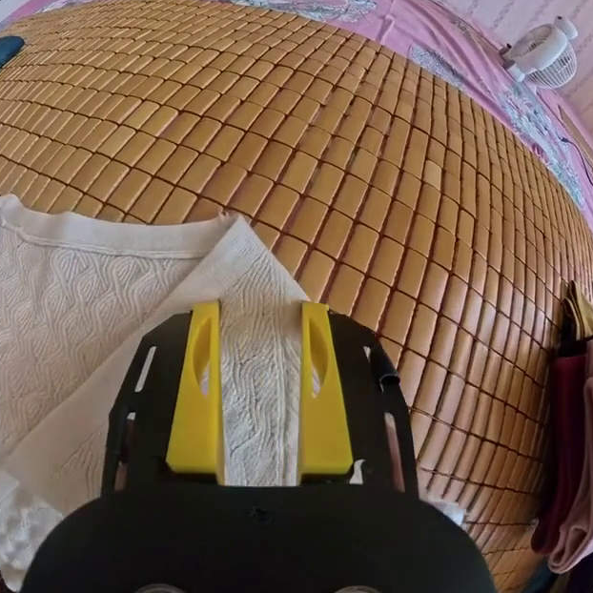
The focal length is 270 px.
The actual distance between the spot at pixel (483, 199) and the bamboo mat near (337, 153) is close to seventeen centimetres.
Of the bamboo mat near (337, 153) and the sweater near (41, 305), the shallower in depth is the sweater.
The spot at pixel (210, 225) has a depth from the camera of seventeen centimetres.
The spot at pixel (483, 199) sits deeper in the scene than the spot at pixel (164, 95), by five centimetres.
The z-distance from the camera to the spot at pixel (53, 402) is twelve centimetres.
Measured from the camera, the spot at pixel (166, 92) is twenty centimetres away.
